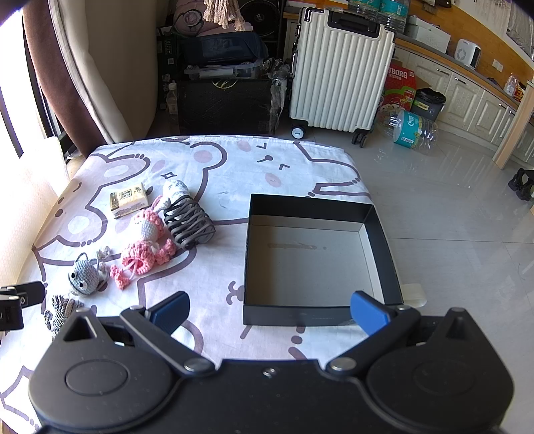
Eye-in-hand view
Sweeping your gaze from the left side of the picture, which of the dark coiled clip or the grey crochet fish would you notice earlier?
The grey crochet fish

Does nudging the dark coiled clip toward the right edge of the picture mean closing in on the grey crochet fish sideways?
No

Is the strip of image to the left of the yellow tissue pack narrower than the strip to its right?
Yes

